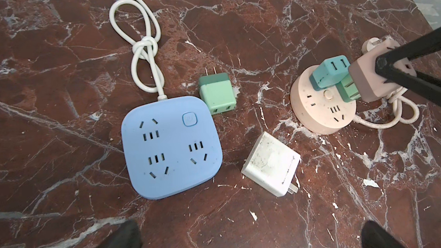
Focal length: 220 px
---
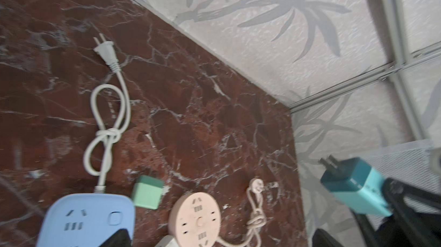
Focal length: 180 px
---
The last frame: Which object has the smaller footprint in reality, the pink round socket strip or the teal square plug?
the teal square plug
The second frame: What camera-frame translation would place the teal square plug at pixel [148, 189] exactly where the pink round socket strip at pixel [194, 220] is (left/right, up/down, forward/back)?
right 6.9 centimeters, then down 6.3 centimeters, then forward 4.1 centimeters
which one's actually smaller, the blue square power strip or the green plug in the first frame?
the green plug
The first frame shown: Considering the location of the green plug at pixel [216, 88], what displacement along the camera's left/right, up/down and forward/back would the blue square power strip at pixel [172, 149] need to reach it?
right 4.0 centimeters, then up 6.6 centimeters, then forward 4.8 centimeters
